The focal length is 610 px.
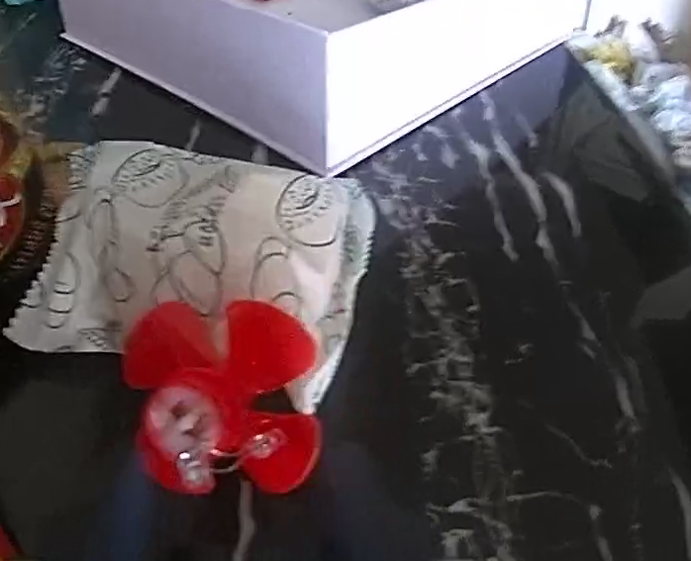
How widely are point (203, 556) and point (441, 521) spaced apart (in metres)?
0.059

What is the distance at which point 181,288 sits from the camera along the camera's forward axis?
14.0 centimetres

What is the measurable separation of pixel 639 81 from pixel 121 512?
6.746 feet

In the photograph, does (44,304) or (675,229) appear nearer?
(44,304)

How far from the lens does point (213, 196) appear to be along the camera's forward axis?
158 mm

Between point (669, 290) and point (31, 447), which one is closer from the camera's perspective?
point (31, 447)

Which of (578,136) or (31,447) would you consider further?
(578,136)

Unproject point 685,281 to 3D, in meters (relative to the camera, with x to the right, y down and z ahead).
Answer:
(0.131, -0.001, 0.206)

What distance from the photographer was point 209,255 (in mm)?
144

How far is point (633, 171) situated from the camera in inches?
9.90

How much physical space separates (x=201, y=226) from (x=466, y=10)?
0.540ft

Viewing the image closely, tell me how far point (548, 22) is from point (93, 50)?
26.0cm

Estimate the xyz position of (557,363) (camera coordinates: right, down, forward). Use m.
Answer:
(0.066, 0.025, 0.178)

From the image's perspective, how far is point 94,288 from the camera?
0.142 metres

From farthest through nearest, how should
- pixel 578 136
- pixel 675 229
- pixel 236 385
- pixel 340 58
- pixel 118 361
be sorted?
pixel 578 136
pixel 675 229
pixel 340 58
pixel 118 361
pixel 236 385

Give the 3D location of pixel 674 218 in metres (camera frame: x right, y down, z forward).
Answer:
(0.142, -0.027, 0.232)

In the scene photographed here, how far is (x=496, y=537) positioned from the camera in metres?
0.141

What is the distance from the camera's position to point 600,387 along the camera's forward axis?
173 millimetres

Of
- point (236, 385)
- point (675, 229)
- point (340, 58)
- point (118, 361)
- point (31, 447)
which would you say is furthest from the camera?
point (675, 229)

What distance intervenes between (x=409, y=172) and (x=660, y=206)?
0.366 feet

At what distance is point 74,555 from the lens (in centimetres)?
12.9

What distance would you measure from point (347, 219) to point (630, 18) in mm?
2235

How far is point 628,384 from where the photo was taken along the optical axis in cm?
17.4
